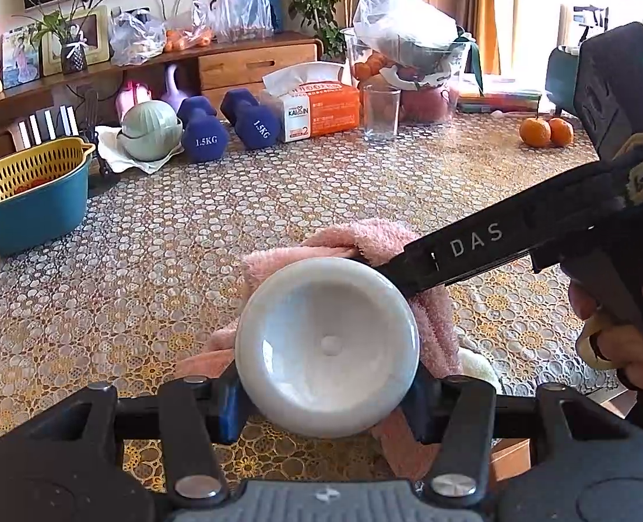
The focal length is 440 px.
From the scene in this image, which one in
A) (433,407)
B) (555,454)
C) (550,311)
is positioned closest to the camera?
(555,454)

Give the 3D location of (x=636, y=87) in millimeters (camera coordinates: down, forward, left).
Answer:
(-67, 127, -122)

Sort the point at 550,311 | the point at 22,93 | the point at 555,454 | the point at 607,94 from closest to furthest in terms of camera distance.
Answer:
the point at 555,454 < the point at 607,94 < the point at 550,311 < the point at 22,93

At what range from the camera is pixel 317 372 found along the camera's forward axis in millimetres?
108

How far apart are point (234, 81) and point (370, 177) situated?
133.0 cm

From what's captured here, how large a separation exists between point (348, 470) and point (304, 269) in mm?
159

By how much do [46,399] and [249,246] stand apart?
22.5 centimetres

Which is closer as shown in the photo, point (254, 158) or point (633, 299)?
point (633, 299)

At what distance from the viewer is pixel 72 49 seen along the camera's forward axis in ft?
4.661

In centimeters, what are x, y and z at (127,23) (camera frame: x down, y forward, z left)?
(-86.0, 130.3, 70.9)

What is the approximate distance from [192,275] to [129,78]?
1.644 meters

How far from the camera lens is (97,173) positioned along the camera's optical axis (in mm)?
555

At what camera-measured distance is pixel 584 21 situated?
5.371 feet

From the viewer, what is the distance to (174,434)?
0.247 ft

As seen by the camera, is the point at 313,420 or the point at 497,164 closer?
the point at 313,420

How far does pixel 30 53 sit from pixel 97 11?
0.362 meters

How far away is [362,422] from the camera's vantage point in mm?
102

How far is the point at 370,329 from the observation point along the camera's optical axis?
0.355 ft

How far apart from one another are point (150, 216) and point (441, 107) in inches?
19.21

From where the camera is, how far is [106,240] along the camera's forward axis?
0.414 metres

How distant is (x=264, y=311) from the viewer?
10.9 cm

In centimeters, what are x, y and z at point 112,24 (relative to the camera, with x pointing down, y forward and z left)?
(-91.4, 137.0, 81.3)
